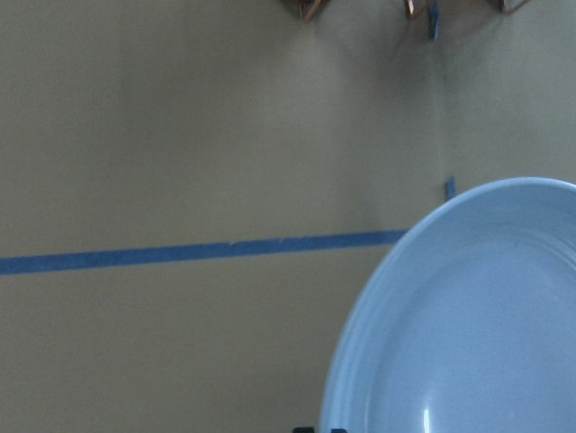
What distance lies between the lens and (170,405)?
0.276 m

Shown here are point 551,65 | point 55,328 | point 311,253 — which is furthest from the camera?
point 551,65

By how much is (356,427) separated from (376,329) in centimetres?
3.9

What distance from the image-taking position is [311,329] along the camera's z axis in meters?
0.302

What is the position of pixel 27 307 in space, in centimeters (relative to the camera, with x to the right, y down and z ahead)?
(-15.3, 5.3, 26.2)

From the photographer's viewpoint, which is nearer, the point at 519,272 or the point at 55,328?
the point at 519,272

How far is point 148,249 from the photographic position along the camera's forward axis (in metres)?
0.281

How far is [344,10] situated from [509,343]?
253 millimetres

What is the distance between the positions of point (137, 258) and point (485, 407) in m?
0.207

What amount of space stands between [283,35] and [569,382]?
27.0cm

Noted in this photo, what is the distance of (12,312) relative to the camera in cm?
26.0

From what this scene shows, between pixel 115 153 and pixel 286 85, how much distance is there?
0.406ft

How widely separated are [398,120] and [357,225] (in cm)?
8.6

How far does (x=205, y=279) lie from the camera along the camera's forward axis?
28.8 cm

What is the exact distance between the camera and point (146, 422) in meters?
0.272

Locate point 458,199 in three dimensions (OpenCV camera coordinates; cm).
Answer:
(6.9, -0.7, 18.1)

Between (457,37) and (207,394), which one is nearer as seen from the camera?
(207,394)

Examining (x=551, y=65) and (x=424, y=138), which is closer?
(x=424, y=138)

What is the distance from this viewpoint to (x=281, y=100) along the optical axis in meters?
0.313

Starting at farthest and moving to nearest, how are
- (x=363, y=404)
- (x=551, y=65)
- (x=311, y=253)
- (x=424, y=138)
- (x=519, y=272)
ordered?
(x=551, y=65) > (x=424, y=138) > (x=311, y=253) > (x=519, y=272) > (x=363, y=404)

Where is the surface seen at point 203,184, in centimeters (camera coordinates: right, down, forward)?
(-5.6, -2.1, 29.4)

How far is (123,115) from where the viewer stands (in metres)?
0.285

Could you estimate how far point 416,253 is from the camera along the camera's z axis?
18.3cm
